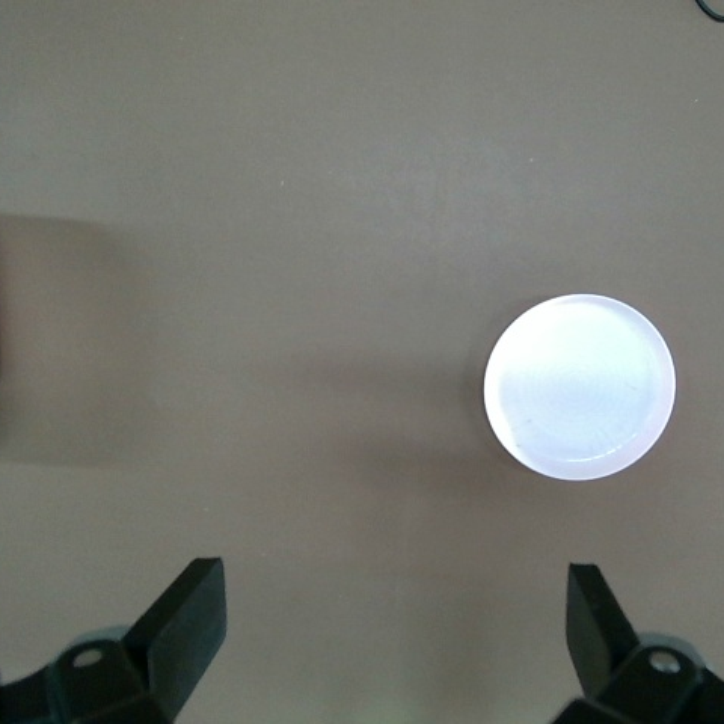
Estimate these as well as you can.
**Question:** Looking at the gripper, is the white plate at <578, 385> off to its left or its right?
**Answer:** right

**Question:** At what distance from the camera does the white plate at <578, 385> appear, in cm?
**Answer:** around 57.6 centimetres

